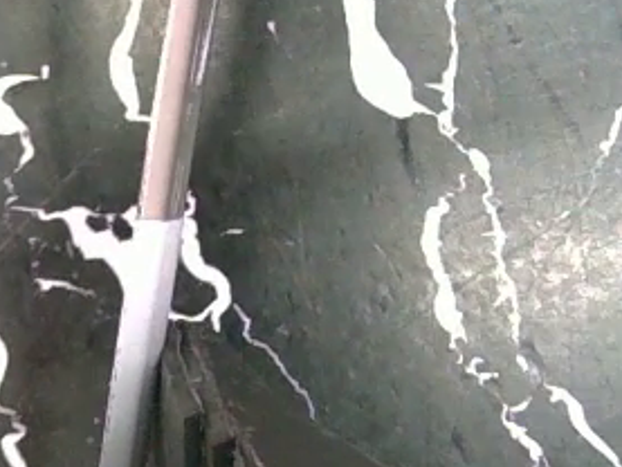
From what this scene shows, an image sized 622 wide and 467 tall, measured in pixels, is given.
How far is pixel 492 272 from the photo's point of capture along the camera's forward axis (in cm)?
18.5

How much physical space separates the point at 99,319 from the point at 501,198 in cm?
7.7

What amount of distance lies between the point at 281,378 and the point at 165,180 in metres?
0.045

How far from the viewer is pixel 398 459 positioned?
0.634 ft

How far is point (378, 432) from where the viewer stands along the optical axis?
0.630 ft

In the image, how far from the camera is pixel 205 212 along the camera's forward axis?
181mm

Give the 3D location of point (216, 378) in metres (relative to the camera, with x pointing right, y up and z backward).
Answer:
(-0.011, -0.017, -0.115)

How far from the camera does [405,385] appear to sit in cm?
19.0

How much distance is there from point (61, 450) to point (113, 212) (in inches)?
2.02

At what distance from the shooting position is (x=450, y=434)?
192 mm

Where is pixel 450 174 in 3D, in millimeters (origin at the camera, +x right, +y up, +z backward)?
(23, 10, -180)

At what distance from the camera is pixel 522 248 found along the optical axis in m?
0.184

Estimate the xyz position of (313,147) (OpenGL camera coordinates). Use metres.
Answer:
(0.000, 0.015, -0.179)

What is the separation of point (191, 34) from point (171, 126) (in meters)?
0.017

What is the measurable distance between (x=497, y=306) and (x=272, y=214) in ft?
0.142

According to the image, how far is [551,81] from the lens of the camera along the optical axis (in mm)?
177

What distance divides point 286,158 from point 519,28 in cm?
4.4

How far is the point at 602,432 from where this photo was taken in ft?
0.631
